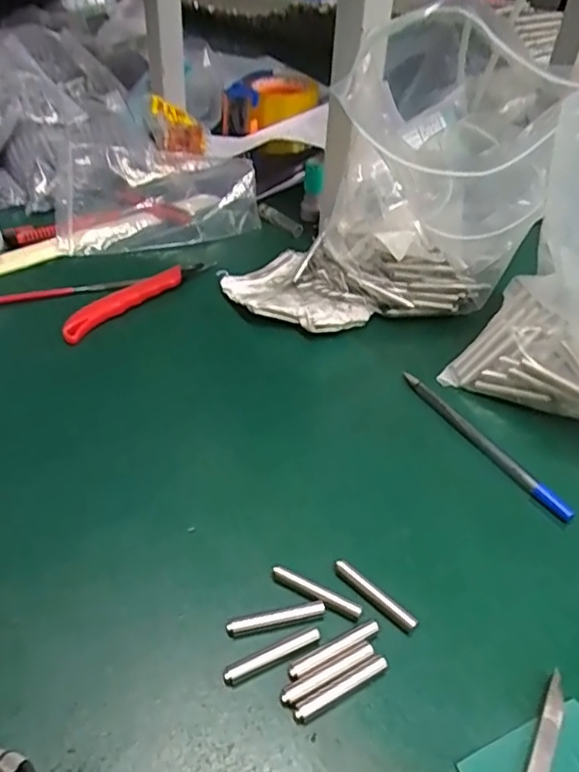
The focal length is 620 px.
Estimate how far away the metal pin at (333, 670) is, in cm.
28.2
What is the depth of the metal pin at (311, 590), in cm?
31.3
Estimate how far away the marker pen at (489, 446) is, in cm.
39.8
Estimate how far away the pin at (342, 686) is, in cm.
27.8
